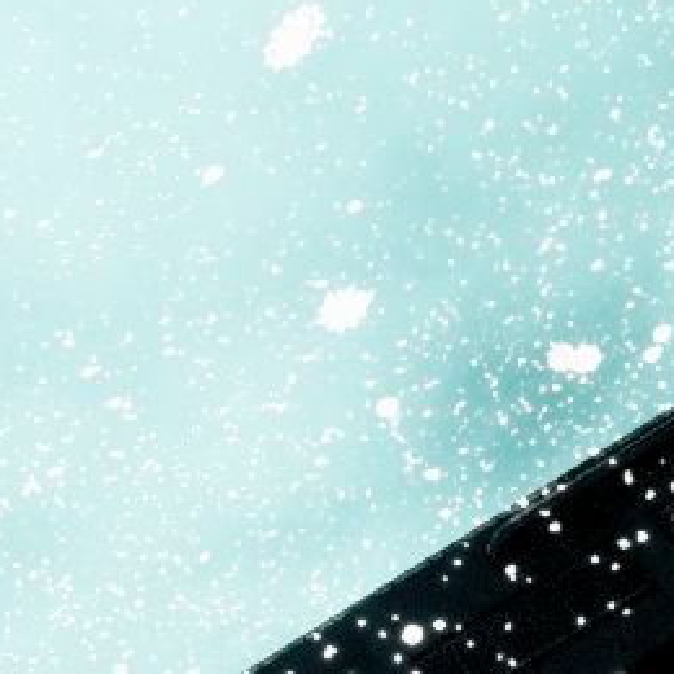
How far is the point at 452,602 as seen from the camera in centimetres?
2460

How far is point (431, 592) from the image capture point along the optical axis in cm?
2500

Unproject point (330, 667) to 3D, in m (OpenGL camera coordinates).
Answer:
(-0.19, -10.03, -24.58)

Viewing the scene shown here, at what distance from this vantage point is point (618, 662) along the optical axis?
72.8 ft

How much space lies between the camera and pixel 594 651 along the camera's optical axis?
22538mm

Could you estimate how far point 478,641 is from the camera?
937 inches

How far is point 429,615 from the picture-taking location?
24592 mm

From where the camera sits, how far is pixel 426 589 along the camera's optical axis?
25098 millimetres

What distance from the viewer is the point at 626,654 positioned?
22239 millimetres

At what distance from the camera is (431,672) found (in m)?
23.7
